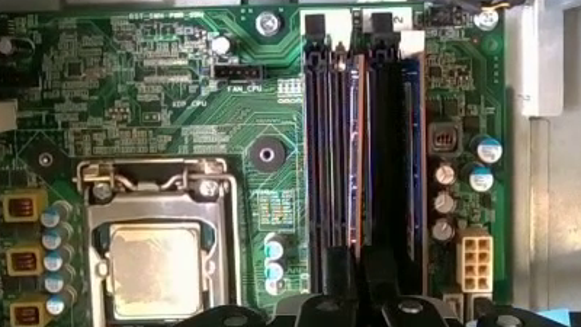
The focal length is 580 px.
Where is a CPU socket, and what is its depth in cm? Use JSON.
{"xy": [161, 215], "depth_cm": 19.0}
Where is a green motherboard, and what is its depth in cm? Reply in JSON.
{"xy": [74, 179], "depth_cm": 19.1}
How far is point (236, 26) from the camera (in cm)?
19.1
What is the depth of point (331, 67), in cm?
17.7
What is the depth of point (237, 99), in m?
0.19
